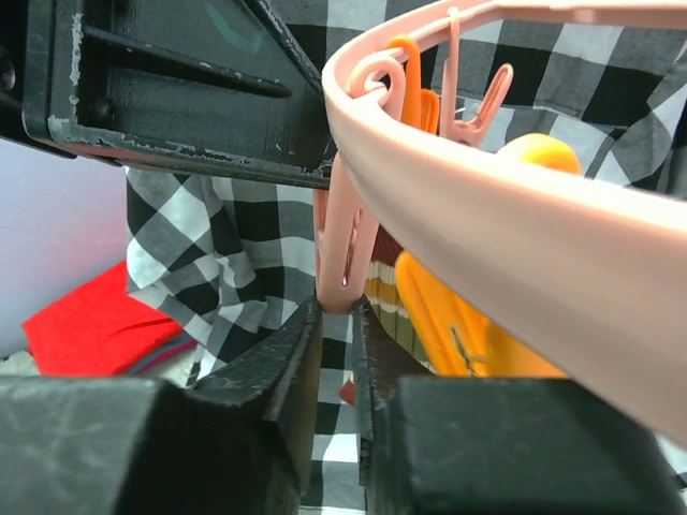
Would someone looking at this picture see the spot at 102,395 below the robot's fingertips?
Yes.

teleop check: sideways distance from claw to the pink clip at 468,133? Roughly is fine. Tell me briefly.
Looks like 5 cm to the right.

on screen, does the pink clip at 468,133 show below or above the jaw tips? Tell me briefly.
In the picture, the pink clip at 468,133 is above the jaw tips.

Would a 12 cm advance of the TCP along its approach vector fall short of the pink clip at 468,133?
No

